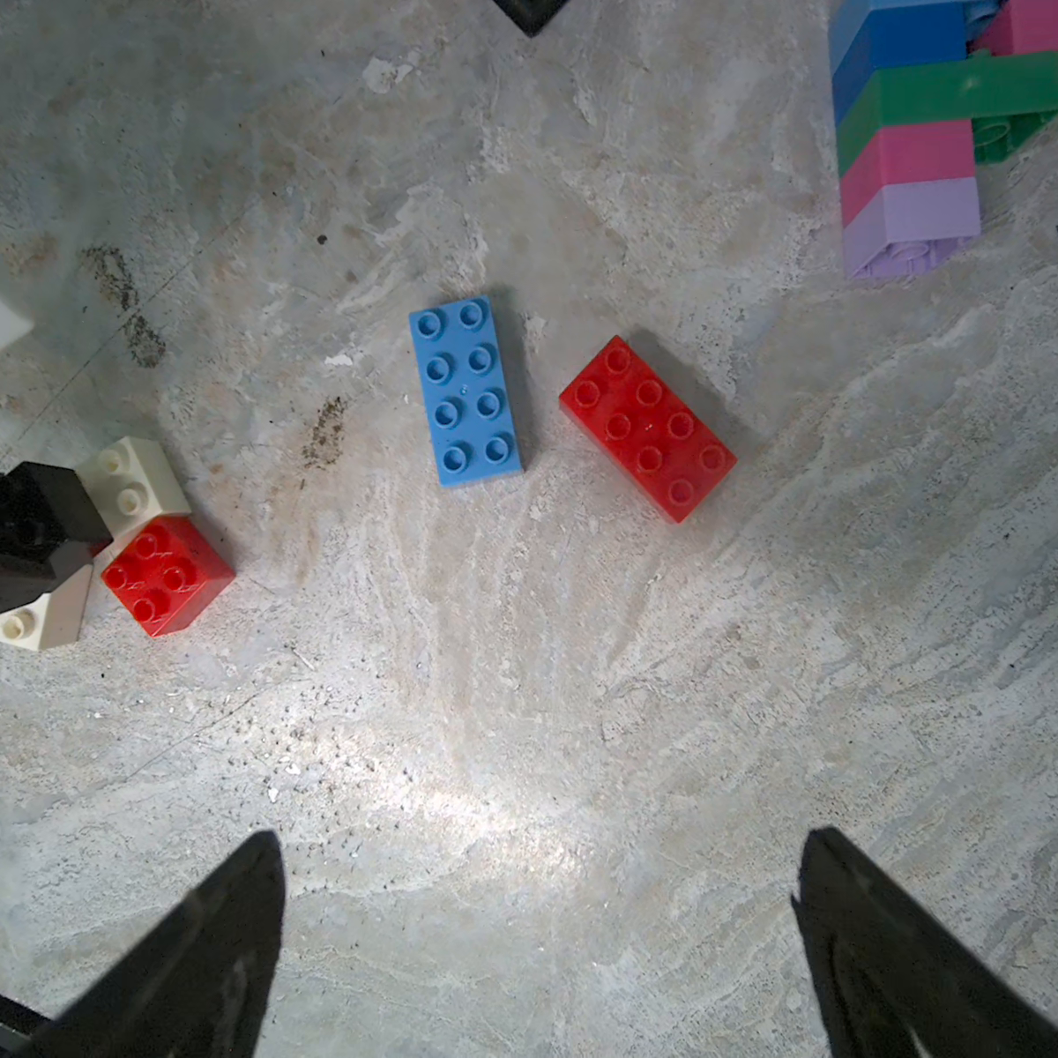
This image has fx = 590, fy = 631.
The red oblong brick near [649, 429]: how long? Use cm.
6.3cm
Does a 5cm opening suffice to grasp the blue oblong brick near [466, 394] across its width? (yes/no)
Yes
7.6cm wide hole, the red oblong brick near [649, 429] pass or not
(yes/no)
Yes
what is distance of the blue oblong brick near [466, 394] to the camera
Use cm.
22.3cm
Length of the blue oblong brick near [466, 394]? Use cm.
6.4cm
